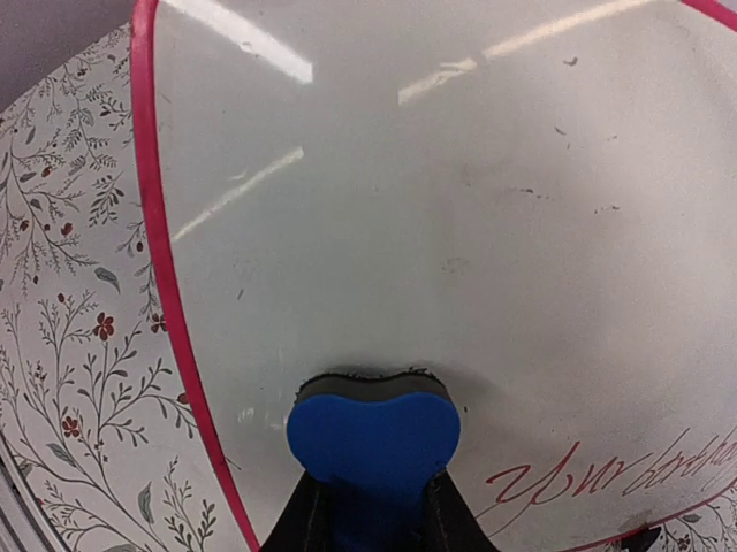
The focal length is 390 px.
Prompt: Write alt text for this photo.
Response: A blue eraser against a pink-edged whiteboard with red handwriting, on a floral-patterned surface.

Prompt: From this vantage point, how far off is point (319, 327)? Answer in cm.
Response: 9.7 centimetres

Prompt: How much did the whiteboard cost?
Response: Can't tell from the photo.

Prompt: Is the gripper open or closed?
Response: It looks closed around the blue object, with its black fingers on either side.

